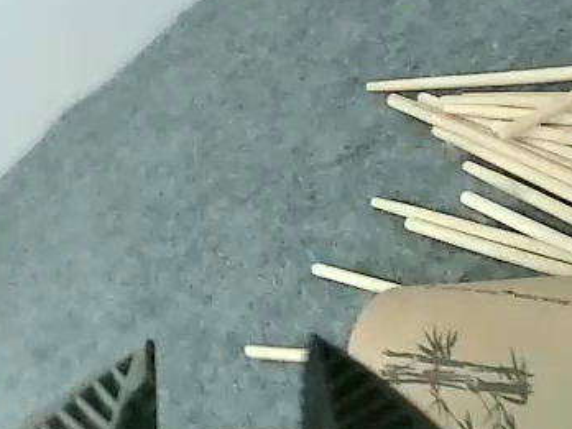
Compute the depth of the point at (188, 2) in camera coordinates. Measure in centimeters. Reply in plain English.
The z-distance from the camera to the point at (188, 2) is 52.0 cm.
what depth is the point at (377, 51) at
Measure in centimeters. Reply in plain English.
The distance from the camera to the point at (377, 51) is 39.0 cm.
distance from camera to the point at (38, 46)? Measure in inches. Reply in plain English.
In camera coordinates, the point at (38, 46) has a depth of 19.7 in.
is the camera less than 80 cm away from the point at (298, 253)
Yes.
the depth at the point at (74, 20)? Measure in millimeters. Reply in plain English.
Measured from the camera, the point at (74, 20) is 499 mm away.
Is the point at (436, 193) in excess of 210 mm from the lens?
Yes.
